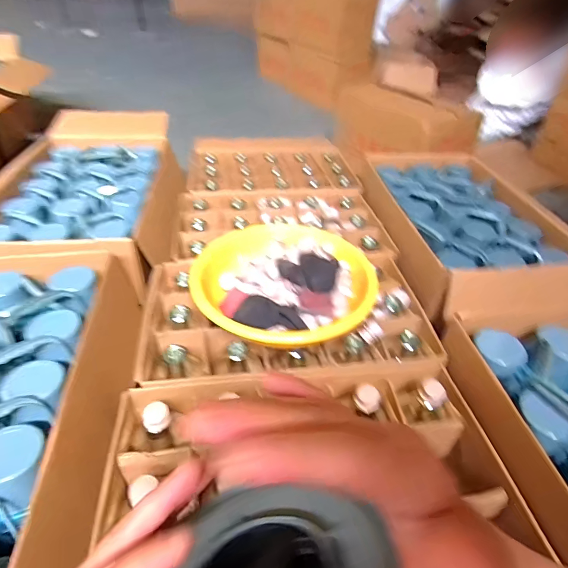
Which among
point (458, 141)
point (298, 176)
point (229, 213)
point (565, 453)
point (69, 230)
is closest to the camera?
point (565, 453)

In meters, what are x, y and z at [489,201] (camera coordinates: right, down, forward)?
(0.627, -0.251, 1.167)

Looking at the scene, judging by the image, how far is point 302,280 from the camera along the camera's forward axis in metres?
0.785

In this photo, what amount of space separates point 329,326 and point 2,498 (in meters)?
0.564

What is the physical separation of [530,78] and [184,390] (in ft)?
8.836

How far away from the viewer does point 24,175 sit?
1152mm

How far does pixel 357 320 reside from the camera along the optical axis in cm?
75.6

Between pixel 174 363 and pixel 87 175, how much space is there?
745 mm

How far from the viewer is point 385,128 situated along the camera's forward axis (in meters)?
1.924

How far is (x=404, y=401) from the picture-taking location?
2.307ft

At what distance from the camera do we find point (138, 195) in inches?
43.73

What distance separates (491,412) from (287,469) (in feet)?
2.064

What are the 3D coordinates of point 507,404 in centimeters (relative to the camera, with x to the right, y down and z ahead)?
(35.4, 19.2, 60.6)

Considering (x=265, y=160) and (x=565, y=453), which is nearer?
(x=565, y=453)

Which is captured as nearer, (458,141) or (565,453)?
(565,453)

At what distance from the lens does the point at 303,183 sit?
1.337m

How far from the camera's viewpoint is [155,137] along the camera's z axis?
137.5 centimetres

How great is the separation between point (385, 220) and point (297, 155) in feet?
1.774

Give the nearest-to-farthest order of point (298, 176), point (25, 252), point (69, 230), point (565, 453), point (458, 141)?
point (565, 453), point (25, 252), point (69, 230), point (298, 176), point (458, 141)

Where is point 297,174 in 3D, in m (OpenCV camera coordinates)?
(0.050, -0.394, 1.381)

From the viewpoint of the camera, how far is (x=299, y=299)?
0.772 meters

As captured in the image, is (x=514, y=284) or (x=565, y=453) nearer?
(x=565, y=453)

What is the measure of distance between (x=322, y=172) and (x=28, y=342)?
1050 millimetres
